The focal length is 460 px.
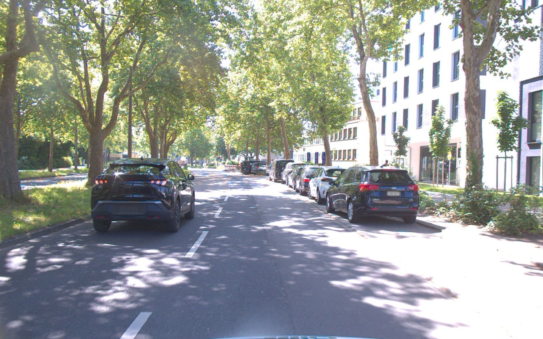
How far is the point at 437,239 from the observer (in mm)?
9240

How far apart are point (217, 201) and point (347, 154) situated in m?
47.4

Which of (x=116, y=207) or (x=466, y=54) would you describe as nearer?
(x=116, y=207)

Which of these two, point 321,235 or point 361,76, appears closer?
point 321,235

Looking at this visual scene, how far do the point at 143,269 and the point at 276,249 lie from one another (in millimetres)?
2537

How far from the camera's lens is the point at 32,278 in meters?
5.82

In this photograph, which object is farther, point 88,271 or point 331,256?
point 331,256

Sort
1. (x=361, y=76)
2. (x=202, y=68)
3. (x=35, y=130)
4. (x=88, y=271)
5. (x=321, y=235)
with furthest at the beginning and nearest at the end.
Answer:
(x=35, y=130), (x=202, y=68), (x=361, y=76), (x=321, y=235), (x=88, y=271)

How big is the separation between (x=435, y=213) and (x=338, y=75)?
18.6m

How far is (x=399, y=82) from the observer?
46738 millimetres

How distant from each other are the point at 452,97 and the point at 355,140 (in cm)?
2634

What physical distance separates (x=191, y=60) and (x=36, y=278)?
18.2 m

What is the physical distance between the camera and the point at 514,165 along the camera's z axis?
27.5 meters

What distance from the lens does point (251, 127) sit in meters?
62.8

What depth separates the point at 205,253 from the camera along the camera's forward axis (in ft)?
25.2

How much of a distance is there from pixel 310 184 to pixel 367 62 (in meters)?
6.90

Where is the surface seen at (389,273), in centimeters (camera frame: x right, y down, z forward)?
(159, 143, 644)

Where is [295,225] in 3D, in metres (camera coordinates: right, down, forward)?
(0.47, 1.38, 11.37)

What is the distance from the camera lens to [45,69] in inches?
1107

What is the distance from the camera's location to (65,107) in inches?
1896

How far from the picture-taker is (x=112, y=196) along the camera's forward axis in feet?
29.6

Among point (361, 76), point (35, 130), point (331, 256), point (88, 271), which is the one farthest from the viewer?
point (35, 130)

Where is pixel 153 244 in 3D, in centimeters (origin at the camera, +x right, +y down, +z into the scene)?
(-226, 137, 845)
